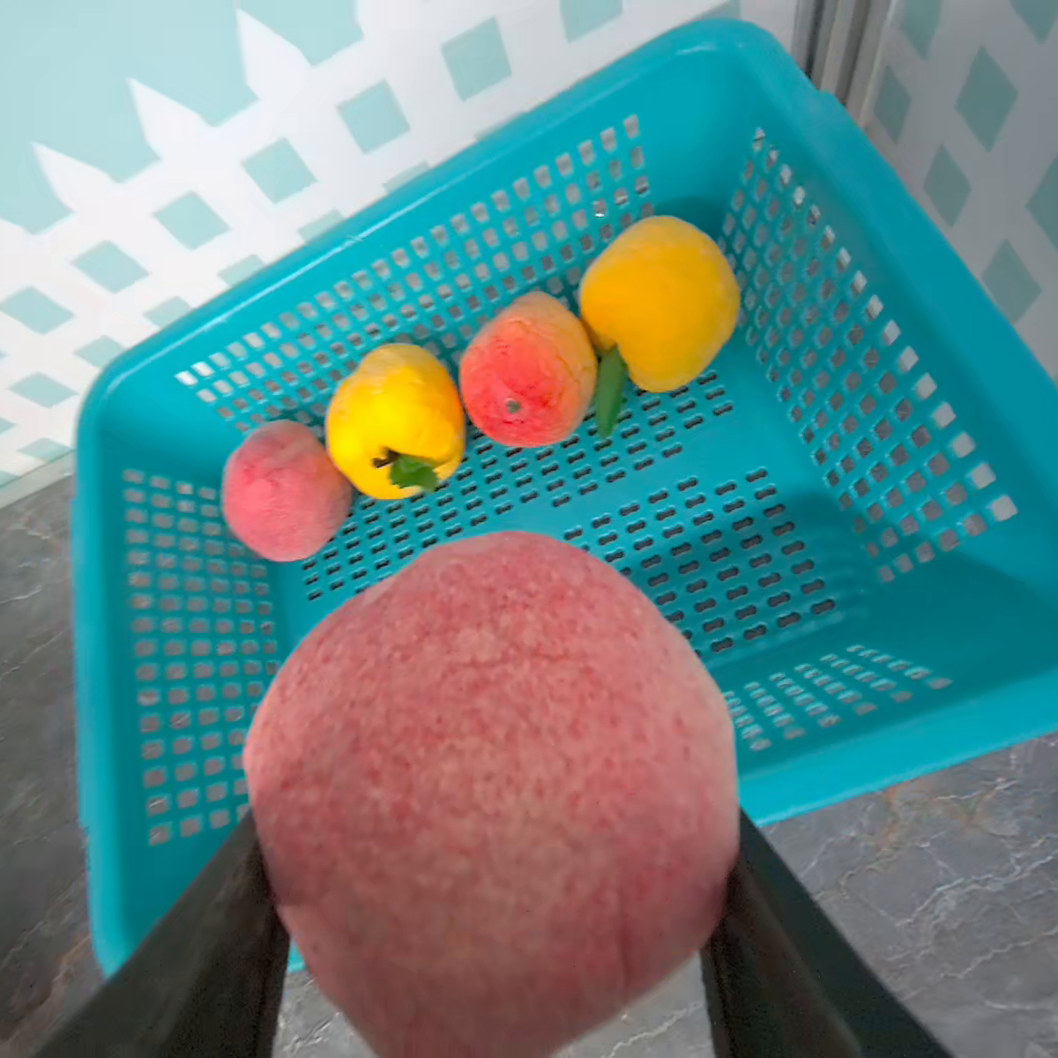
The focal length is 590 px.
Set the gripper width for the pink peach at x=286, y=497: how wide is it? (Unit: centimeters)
6.1 cm
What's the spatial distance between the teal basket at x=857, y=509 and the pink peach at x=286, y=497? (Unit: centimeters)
26.7 cm
